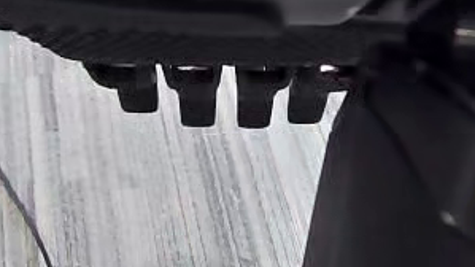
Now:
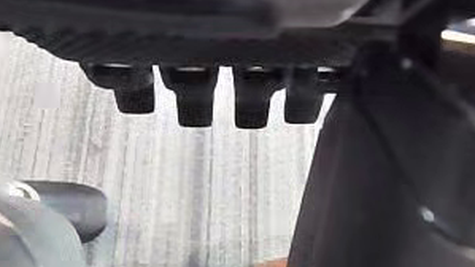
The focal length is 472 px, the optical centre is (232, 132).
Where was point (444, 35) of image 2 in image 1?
moved
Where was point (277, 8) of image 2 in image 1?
on the gripper
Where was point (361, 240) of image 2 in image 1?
on the gripper
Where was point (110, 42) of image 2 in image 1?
on the gripper
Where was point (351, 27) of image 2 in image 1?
on the gripper
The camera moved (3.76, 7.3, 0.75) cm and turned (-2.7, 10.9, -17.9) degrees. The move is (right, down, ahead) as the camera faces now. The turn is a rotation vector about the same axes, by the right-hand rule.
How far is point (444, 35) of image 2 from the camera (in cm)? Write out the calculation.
In image 1: it moved, so can't triangulate
Depth ≈ 5.9 cm
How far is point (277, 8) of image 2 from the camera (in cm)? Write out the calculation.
In image 1: it moves with the camera, so can't triangulate
Depth ≈ 6.0 cm
